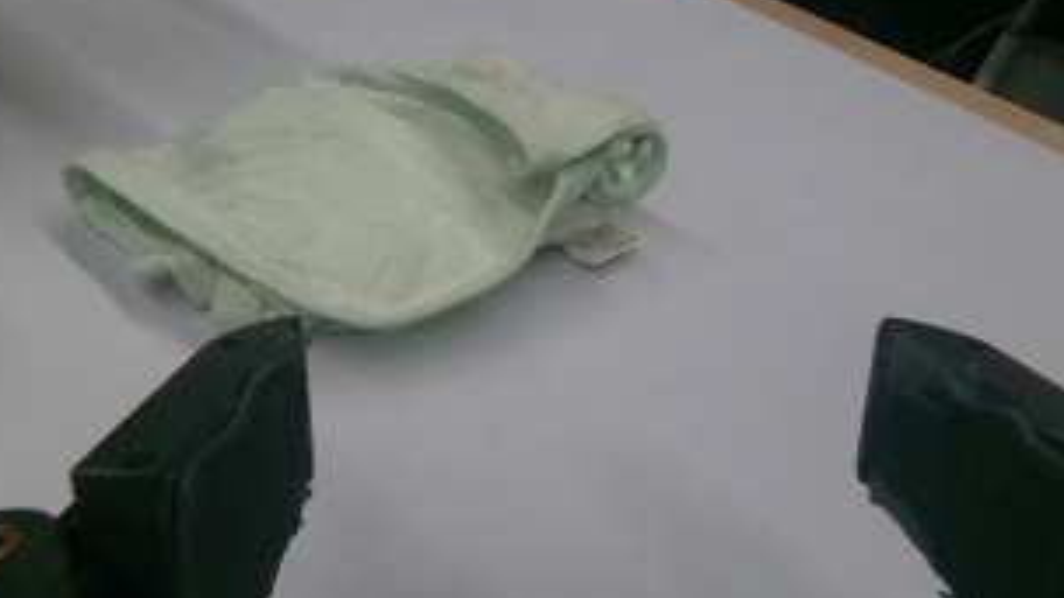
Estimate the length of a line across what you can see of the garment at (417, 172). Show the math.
Real size ≈ 12.6 cm
Endpoints: (152, 275), (609, 98)
Size in pixels = sqrt((609 - 152)^2 + (275 - 98)^2) = 490 px
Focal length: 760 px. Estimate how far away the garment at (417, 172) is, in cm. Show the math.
Depth = focal length * real size / size in pixels = 760 * 12.6 / 490 = 19.5 cm
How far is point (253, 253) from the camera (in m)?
0.174
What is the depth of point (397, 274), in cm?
18.6
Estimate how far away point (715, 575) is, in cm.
15.9
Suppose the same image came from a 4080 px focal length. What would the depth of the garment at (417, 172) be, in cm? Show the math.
Depth = focal length * real size / size in pixels = 4080 * 12.6 / 490 = 104.9 cm
